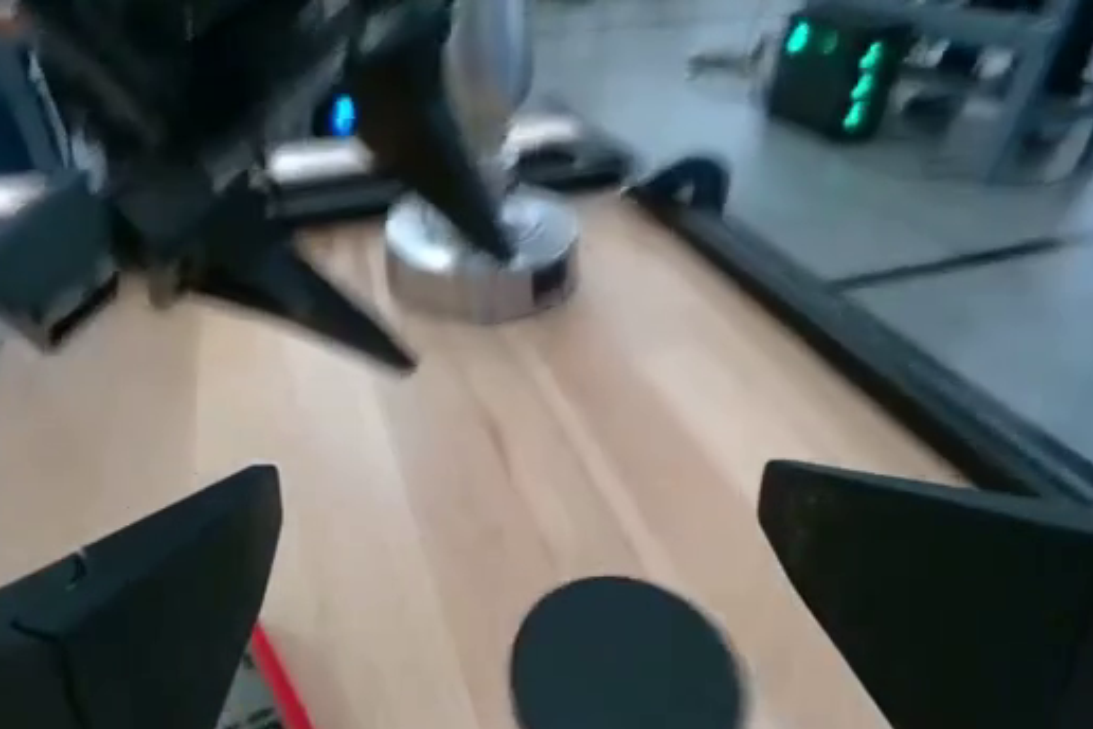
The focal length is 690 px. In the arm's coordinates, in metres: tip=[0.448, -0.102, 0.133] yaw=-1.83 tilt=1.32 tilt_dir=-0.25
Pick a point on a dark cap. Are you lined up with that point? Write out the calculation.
Dark cap: pixel (623, 668)
Where the gripper would land if lowered vertically: (526, 671)
Offset right in the image ≈ 0.019 m
Offset up in the image ≈ 0.001 m
Image right, in the arm's axes = (cos(yaw), sin(yaw)) = (cos(-1.83), sin(-1.83)) = (-0.256, -0.967)
Image up, in the arm's axes = (-sin(yaw), cos(yaw)) = (0.967, -0.256)
Move = offset right * image right + offset up * image up = 0.019 * (-0.256, -0.967) + 0.001 * (0.967, -0.256) = (-0.004, -0.019) m
Goal = tip + move = (0.448, -0.102) + (-0.004, -0.019) = (0.444, -0.121) m
Length of the move = sqrt((-0.004)^2 + (-0.019)^2) = 0.019 m
Lined up (within 0.02 m)? 0.019 < 0.02, so yes
